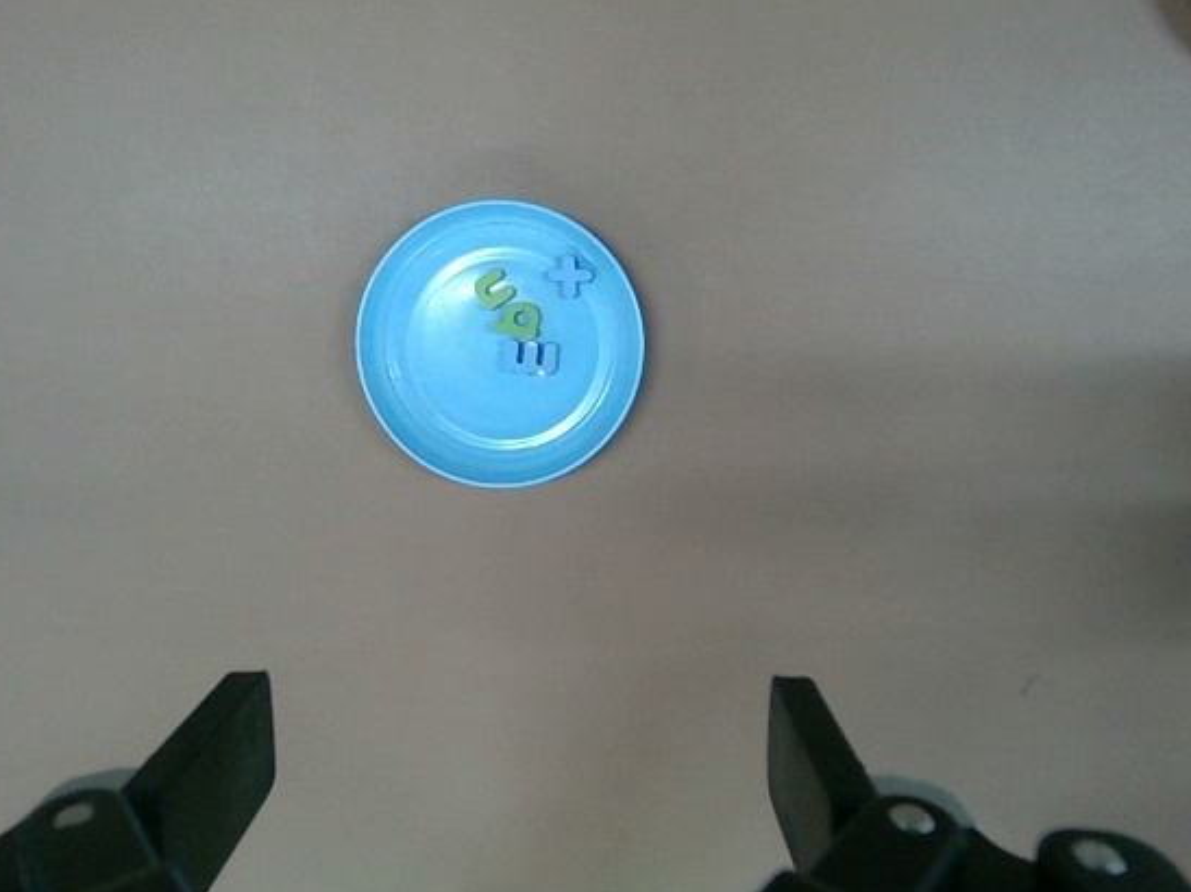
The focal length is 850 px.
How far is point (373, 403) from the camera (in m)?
0.59
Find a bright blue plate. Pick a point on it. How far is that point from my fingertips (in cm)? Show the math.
Where the fingertips would meet: pixel (520, 724), depth ≈ 16.4 cm
Bright blue plate: pixel (501, 320), depth ≈ 60.0 cm
Forward = object depth - fingertip depth = 60.0 - 16.4 = 43.6 cm
Right of the fingertips ≈ -4.0 cm
Down from the fingertips ≈ -12.2 cm
Distance = √(forward² + right² + down²) = √(43.6² + (-4.0)² + (-12.2)²) = 45.5 cm
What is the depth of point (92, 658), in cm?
65.3
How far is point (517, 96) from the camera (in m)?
0.58
